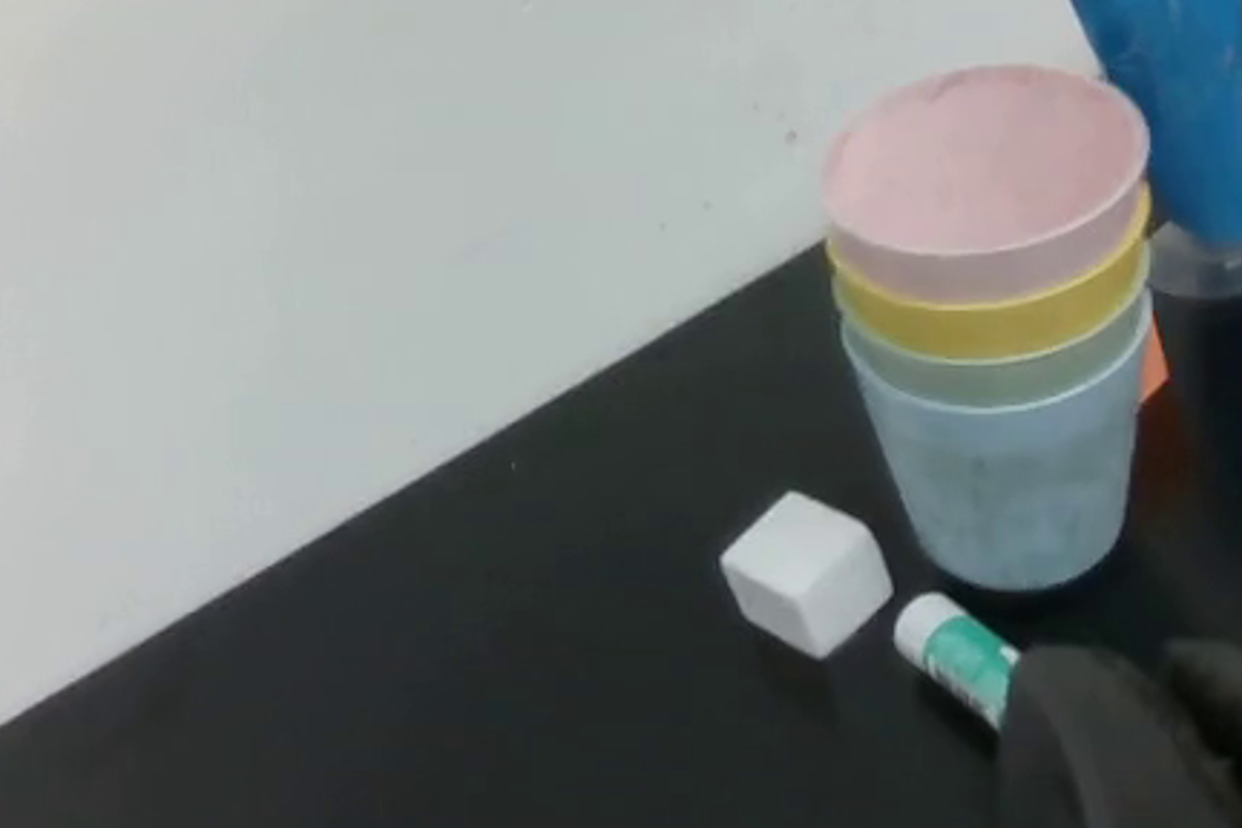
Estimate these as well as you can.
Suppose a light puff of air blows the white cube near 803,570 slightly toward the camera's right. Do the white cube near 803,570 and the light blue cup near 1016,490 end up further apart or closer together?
closer together
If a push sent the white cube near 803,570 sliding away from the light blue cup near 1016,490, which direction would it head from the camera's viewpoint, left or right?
left
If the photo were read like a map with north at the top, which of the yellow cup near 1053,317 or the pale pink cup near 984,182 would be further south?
the yellow cup
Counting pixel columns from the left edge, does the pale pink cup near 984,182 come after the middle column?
yes
